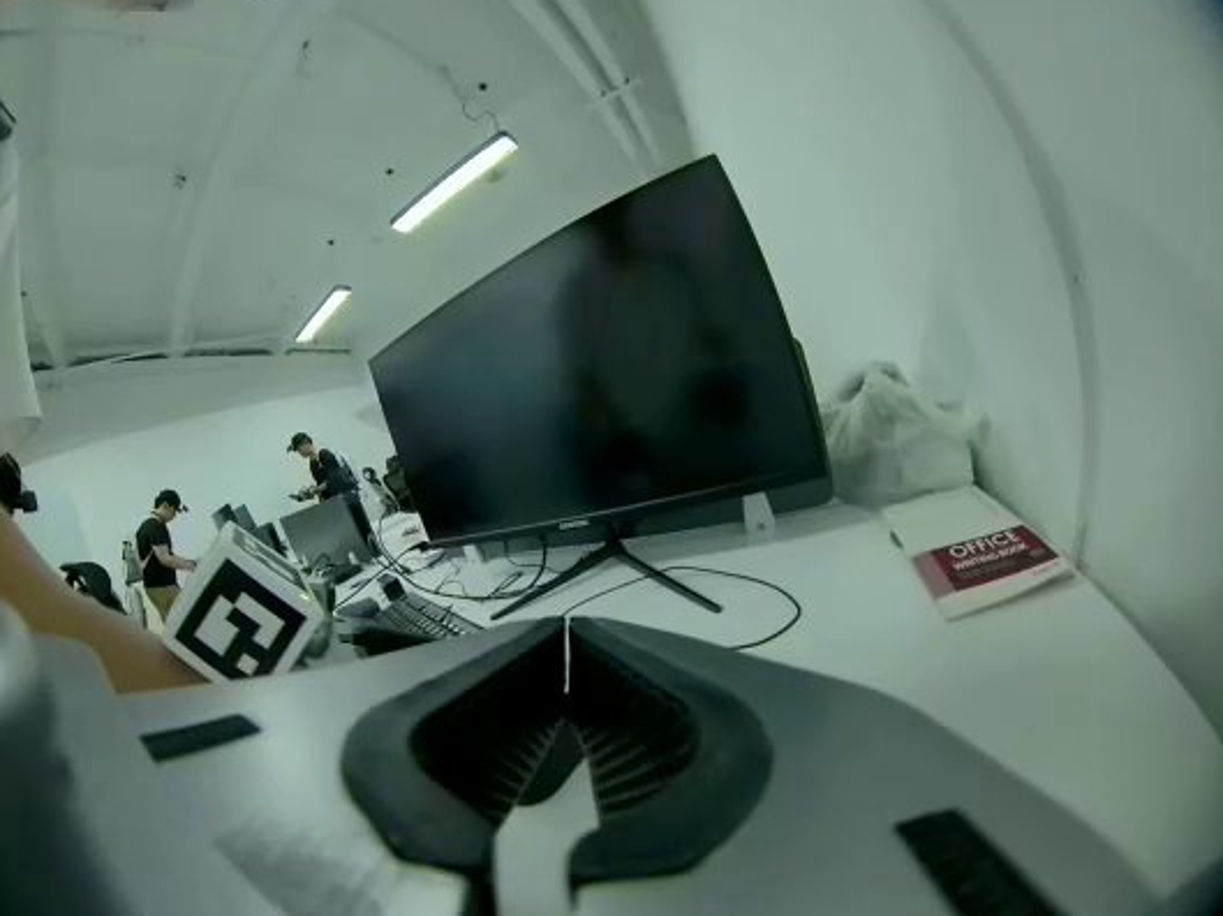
Width across the dark monitor at 616,378, please. I need it in cm.
35.8
